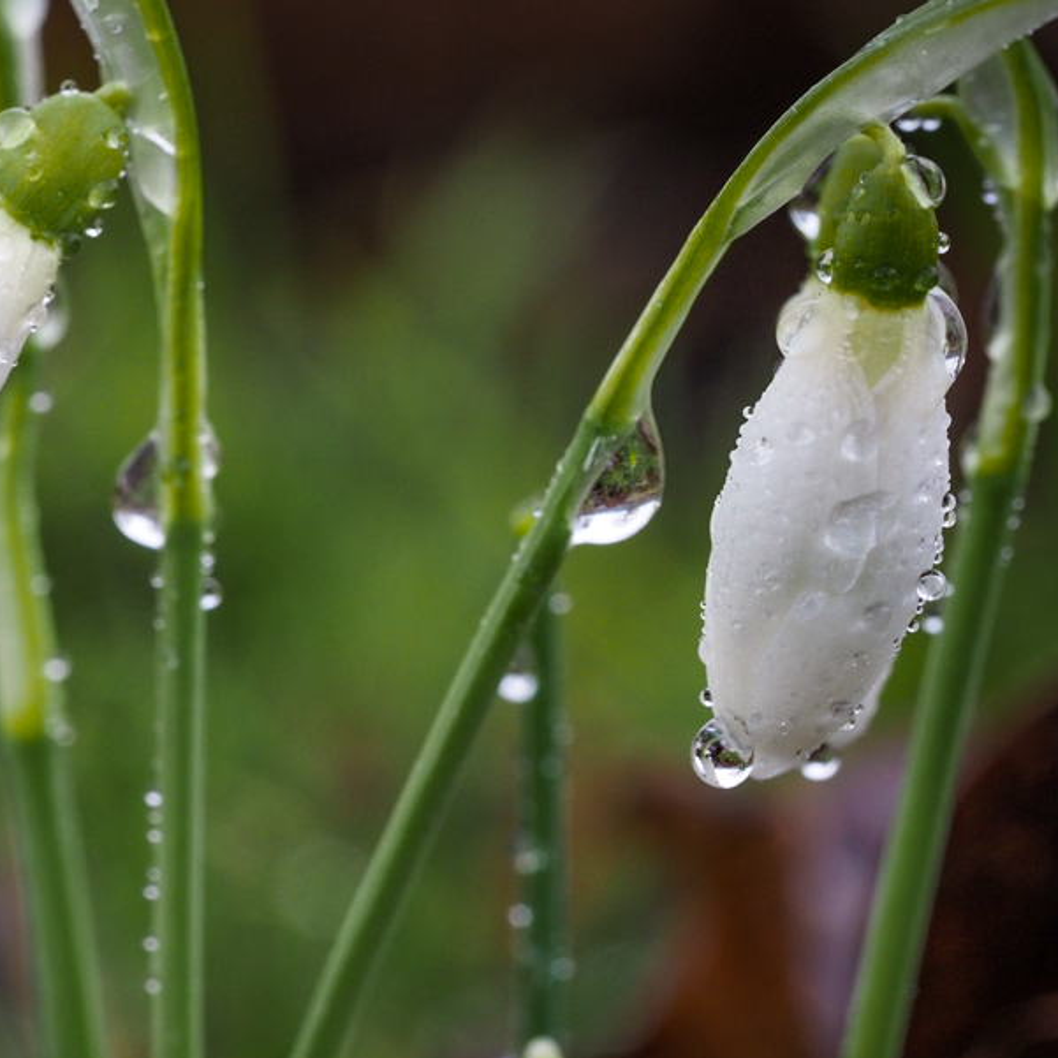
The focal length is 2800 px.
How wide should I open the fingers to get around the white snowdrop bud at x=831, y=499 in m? 0.007
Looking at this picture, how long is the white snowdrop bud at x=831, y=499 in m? 0.022
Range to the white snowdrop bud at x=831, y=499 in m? 0.097
